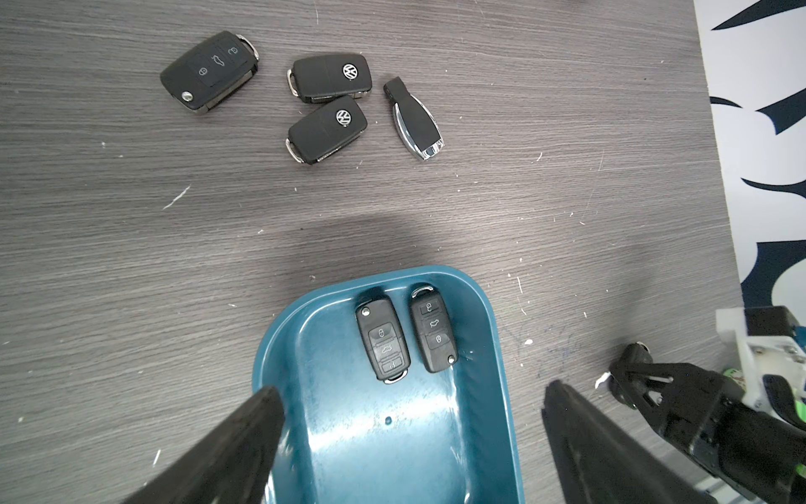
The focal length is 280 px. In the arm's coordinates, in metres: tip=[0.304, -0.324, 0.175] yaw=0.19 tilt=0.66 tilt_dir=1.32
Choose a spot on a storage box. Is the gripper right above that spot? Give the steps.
Storage box: at (492, 331)
Going straight down, the gripper lands at: (352, 329)
Gap right in the image ≈ 0.094 m
Gap up in the image ≈ 0.003 m
Image right, in the arm's axes = (cos(yaw), sin(yaw)) = (cos(0.19), sin(0.19)) = (0.982, 0.189)
Image up, in the arm's axes = (-sin(yaw), cos(yaw)) = (-0.189, 0.982)
Move = gap right × image right + gap up × image up = 0.094 × (0.982, 0.189) + 0.003 × (-0.189, 0.982) = (0.092, 0.021) m
Target = tip + move = (0.304, -0.324) + (0.092, 0.021) = (0.396, -0.303) m
Distance to move = √(0.092² + 0.021²) = 0.094 m
Lined up (within 0.02 m)? 0.094 ≥ 0.02, so no
